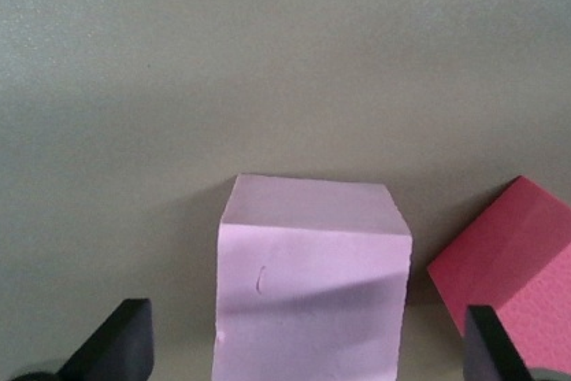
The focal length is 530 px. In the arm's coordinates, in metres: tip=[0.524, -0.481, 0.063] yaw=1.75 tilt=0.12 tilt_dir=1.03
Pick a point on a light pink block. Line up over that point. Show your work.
Light pink block: at (312, 252)
Spot straight below the gripper: (308, 319)
Gap right in the image ≈ 0.002 m
Gap up in the image ≈ 0.023 m
Image right, in the arm's axes = (cos(yaw), sin(yaw)) = (cos(1.75), sin(1.75)) = (-0.178, 0.984)
Image up, in the arm's axes = (-sin(yaw), cos(yaw)) = (-0.984, -0.178)
Move = gap right × image right + gap up × image up = 0.002 × (-0.178, 0.984) + 0.023 × (-0.984, -0.178) = (-0.023, -0.002) m
Target = tip + move = (0.524, -0.481) + (-0.023, -0.002) = (0.501, -0.483) m
Distance to move = √((-0.023)² + (-0.002)²) = 0.023 m
Lined up before the move (within 0.02 m)? 0.023 ≥ 0.02, so no
